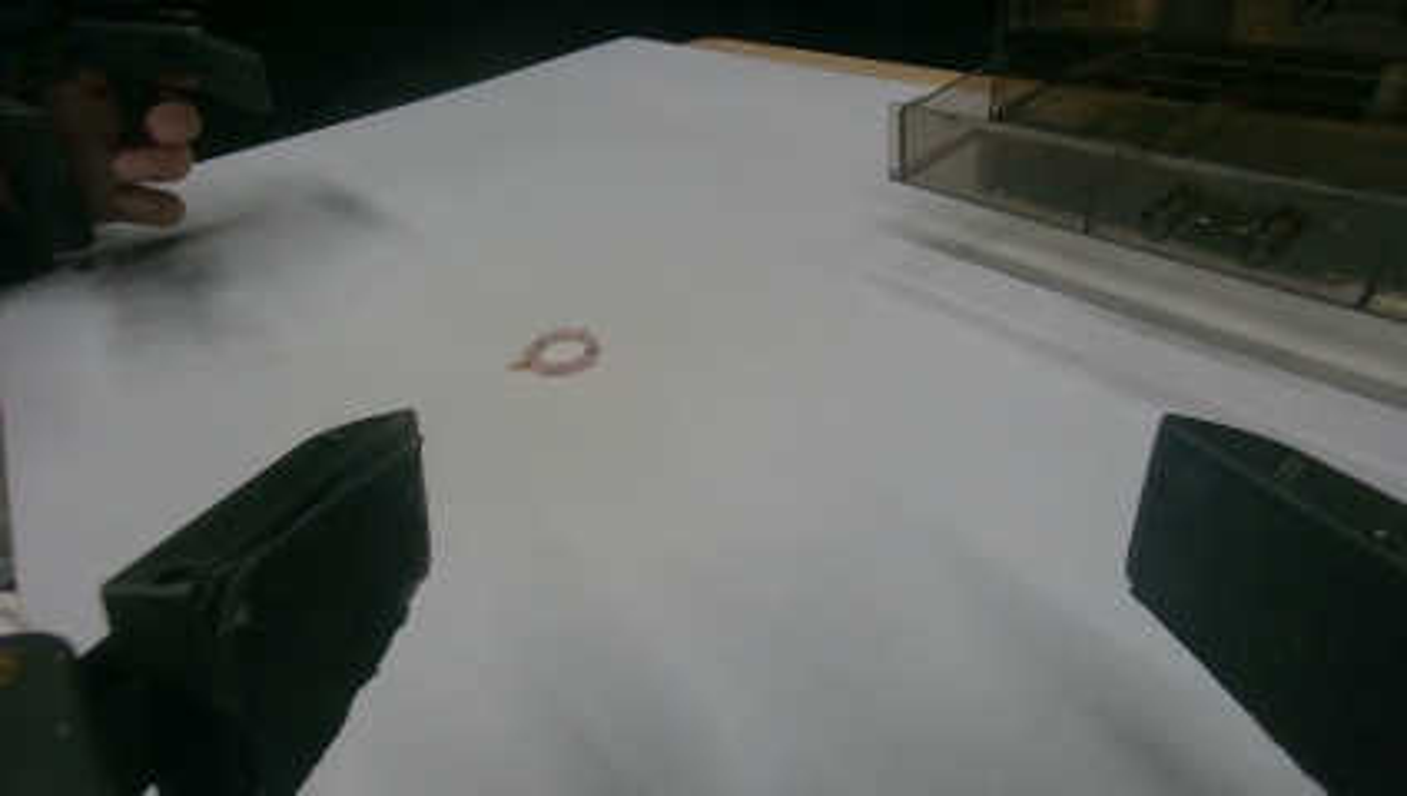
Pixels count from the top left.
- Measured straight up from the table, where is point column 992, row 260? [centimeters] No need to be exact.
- 0 cm.
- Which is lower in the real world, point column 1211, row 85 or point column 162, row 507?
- Point column 162, row 507.
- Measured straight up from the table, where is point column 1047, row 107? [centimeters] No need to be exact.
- 4 cm.
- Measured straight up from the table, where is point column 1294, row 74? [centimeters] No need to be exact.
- 7 cm.
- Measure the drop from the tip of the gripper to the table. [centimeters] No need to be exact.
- 7 cm.
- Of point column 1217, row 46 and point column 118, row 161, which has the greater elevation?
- Point column 1217, row 46.
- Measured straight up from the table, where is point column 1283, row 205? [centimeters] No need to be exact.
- 6 cm.
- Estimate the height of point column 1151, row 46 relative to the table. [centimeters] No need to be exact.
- 7 cm.
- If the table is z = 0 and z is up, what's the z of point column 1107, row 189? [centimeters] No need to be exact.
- 5 cm.
